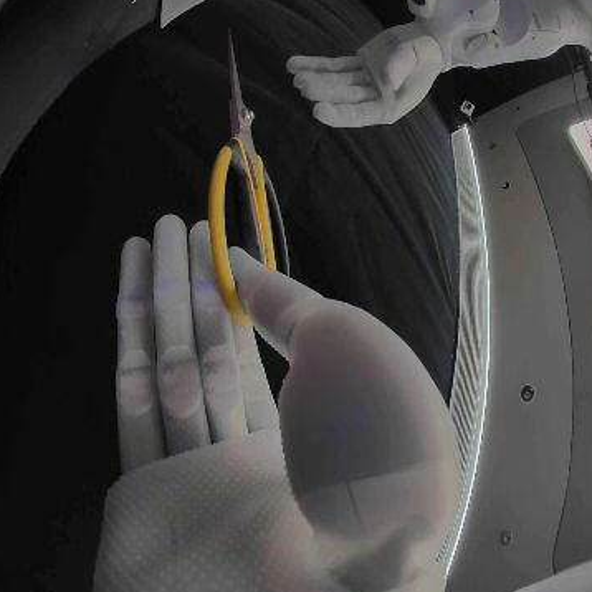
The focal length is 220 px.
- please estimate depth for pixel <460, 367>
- about 121.6 centimeters
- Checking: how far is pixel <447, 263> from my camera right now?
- about 138.5 centimeters
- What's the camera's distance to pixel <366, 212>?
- about 88.3 centimeters
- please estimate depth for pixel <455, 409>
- about 112.5 centimeters
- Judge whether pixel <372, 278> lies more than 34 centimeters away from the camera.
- yep
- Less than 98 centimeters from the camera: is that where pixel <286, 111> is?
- yep
